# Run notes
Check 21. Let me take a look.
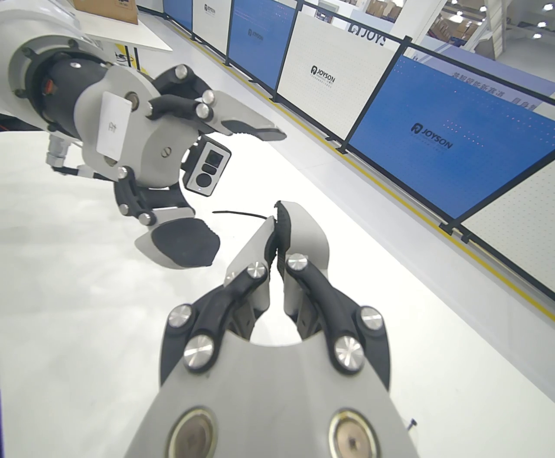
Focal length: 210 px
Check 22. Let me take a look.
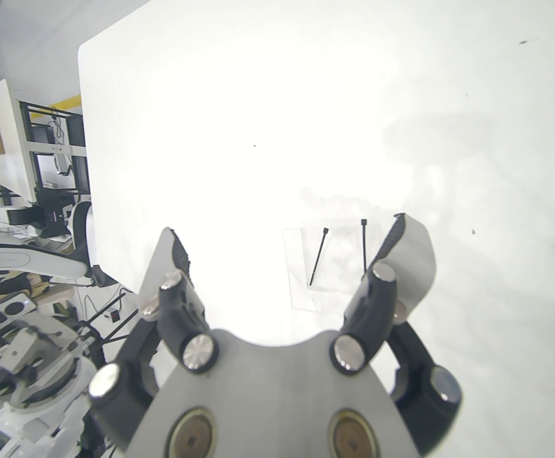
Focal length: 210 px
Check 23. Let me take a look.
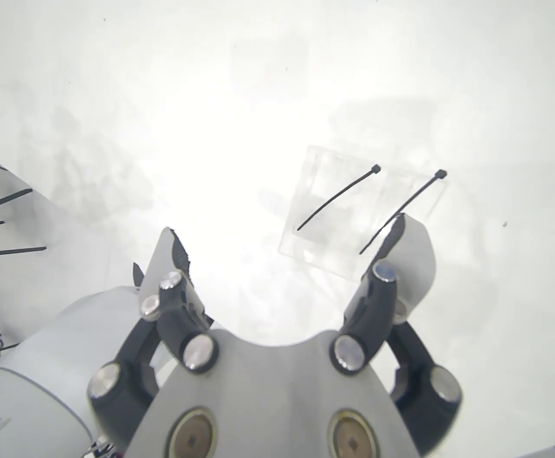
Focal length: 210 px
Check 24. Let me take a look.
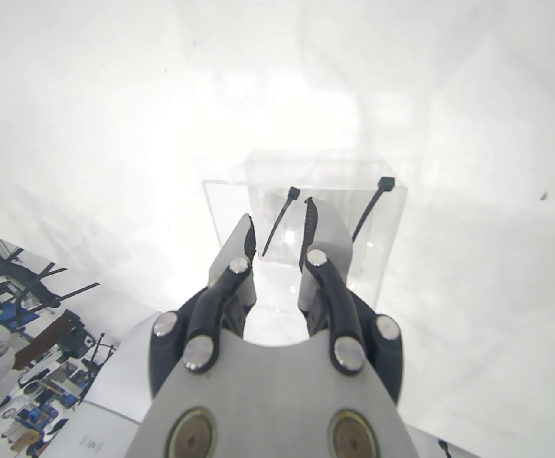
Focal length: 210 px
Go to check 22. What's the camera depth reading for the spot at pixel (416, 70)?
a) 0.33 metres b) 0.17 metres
b
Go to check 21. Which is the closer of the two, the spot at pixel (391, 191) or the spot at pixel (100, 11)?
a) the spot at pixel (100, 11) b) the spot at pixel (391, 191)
a
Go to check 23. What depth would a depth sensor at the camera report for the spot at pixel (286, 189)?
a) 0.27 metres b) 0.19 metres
b
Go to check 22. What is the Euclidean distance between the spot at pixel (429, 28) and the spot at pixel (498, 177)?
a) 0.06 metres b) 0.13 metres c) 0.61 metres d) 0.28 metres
b
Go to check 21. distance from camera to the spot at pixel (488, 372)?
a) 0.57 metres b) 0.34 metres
b
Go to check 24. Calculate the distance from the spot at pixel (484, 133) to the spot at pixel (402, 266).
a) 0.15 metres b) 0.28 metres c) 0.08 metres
c
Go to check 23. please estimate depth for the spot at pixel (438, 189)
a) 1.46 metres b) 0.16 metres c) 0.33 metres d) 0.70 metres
b
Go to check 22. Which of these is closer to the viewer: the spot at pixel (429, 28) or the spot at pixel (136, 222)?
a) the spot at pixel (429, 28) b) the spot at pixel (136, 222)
a
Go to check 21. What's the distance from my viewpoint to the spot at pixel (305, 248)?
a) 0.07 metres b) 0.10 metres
b
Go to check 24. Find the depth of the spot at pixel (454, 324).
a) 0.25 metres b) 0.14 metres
b
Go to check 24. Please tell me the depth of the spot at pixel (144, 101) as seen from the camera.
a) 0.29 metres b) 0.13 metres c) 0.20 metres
b
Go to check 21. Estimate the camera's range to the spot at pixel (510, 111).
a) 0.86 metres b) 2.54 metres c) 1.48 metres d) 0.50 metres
c
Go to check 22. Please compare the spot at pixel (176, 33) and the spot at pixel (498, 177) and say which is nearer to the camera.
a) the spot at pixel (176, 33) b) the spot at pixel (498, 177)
b
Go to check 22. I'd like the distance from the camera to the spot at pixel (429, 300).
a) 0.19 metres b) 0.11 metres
a
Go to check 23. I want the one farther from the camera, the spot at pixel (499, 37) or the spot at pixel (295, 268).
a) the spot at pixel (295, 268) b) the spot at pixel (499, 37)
a
